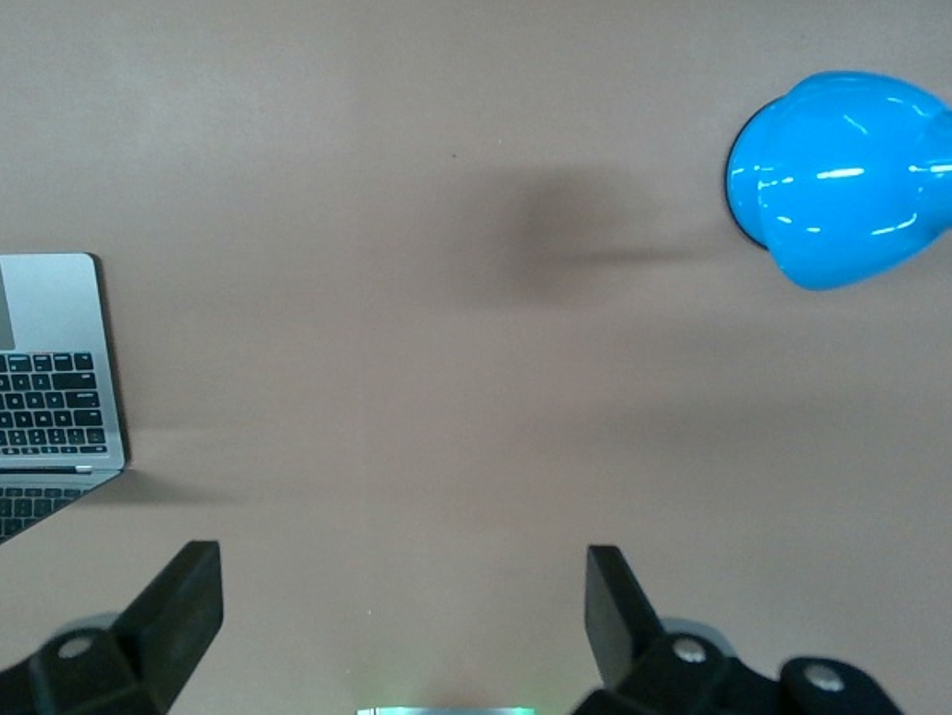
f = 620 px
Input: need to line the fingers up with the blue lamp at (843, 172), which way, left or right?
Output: Right.
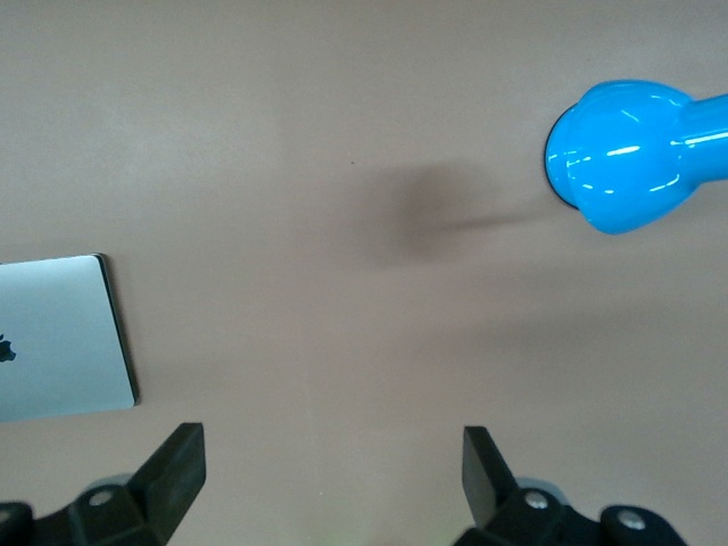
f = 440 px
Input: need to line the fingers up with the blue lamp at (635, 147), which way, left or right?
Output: Right.
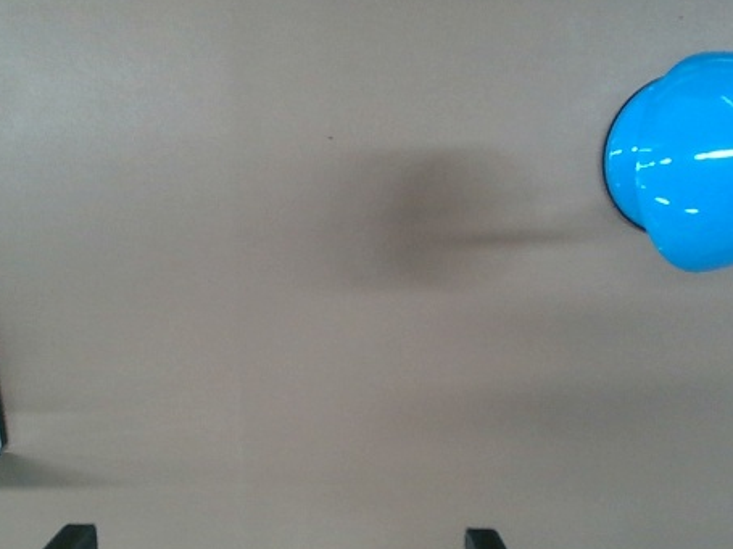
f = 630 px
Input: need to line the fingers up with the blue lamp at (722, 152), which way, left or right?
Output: Right.
